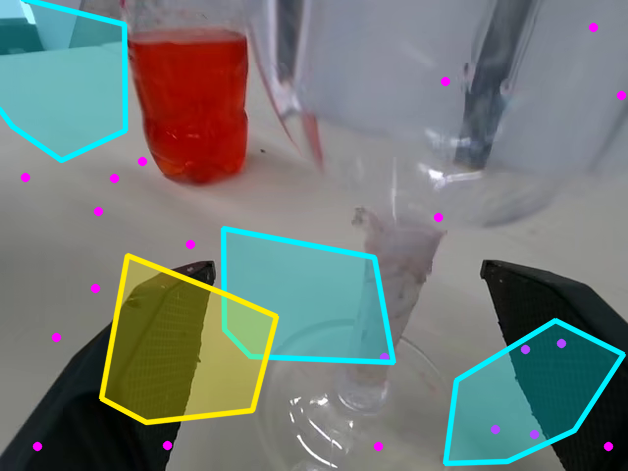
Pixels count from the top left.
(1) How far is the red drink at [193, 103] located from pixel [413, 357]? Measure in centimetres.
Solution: 18.1
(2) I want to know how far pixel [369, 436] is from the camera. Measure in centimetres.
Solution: 12.8
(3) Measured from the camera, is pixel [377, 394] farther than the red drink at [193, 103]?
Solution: no
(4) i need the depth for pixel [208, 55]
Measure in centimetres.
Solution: 21.4
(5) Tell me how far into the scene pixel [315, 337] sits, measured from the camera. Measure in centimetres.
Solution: 15.4
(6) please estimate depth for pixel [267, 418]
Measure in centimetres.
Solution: 13.0
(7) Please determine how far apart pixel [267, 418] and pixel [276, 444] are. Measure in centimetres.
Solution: 0.9
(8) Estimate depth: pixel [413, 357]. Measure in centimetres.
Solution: 14.3
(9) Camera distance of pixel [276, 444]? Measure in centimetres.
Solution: 12.4
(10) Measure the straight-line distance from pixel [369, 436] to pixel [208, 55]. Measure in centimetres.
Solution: 20.3
